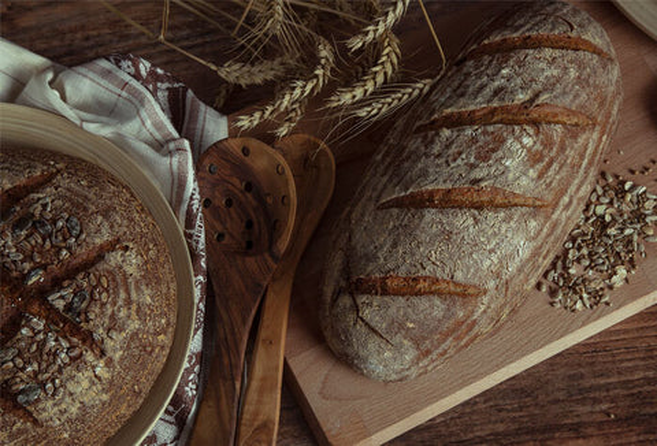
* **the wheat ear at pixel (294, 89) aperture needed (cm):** 1.5
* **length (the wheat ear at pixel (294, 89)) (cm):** 8.5
